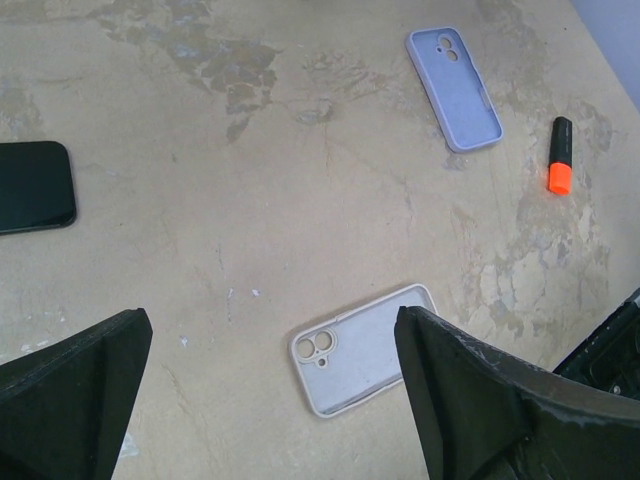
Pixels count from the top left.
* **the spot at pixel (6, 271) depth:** 30.1cm.
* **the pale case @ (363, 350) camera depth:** 38.9cm.
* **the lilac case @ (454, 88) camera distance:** 51.0cm.
